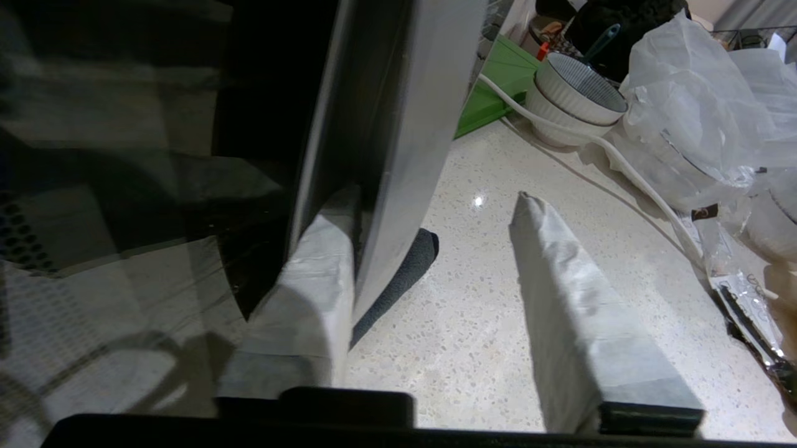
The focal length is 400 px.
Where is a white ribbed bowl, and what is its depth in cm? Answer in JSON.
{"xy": [557, 73], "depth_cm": 42.9}
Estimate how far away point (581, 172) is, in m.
0.479
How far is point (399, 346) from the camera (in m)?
0.273
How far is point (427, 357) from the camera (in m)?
0.274
